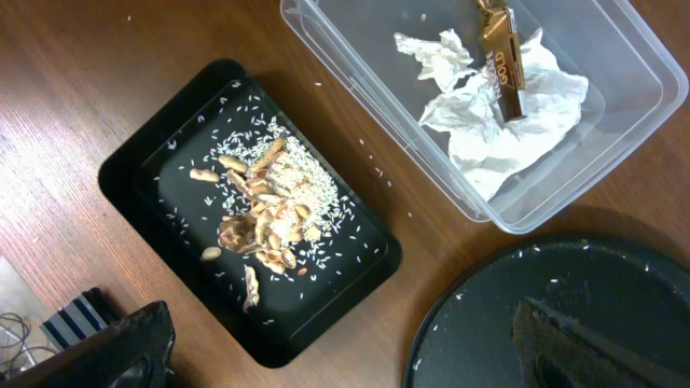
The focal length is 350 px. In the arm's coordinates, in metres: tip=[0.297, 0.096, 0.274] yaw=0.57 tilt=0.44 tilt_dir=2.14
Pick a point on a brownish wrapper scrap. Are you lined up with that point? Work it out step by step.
Brownish wrapper scrap: at (499, 30)
Going straight down, the gripper lands at: (344, 221)
Offset right in the image ≈ 0.148 m
Offset up in the image ≈ 0.189 m
Image right, in the arm's axes = (cos(yaw), sin(yaw)) = (cos(0.57), sin(0.57)) = (0.842, 0.540)
Image up, in the arm's axes = (-sin(yaw), cos(yaw)) = (-0.540, 0.842)
Move = offset right × image right + offset up × image up = 0.148 × (0.842, 0.540) + 0.189 × (-0.540, 0.842) = (0.023, 0.239) m
Target = tip + move = (0.297, 0.096) + (0.023, 0.239) = (0.320, 0.335) m
Distance to move = √(0.023² + 0.239²) = 0.240 m
Lined up (within 0.02 m)? 0.240 ≥ 0.02, so no
